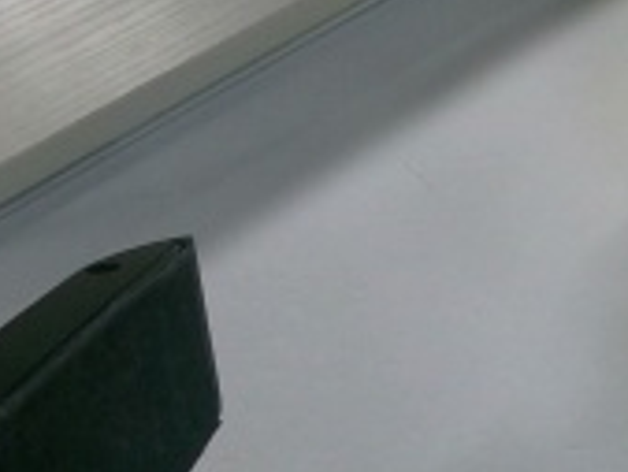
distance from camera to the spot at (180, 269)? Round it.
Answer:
Measured from the camera, the spot at (180, 269) is 10 cm away.
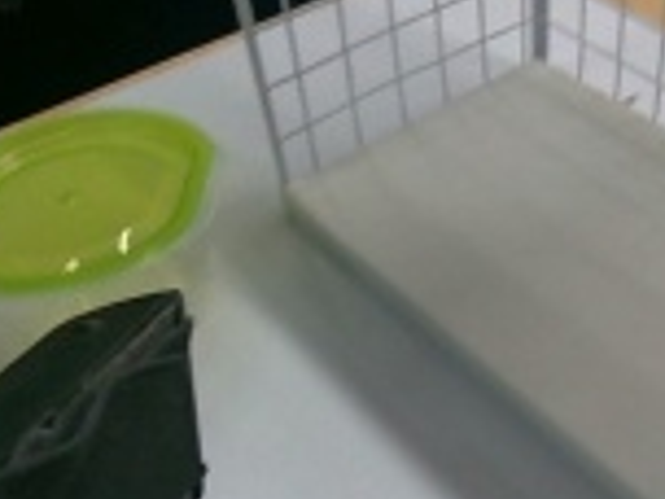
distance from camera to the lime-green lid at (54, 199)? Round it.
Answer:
Measured from the camera, the lime-green lid at (54, 199) is 38 cm away.
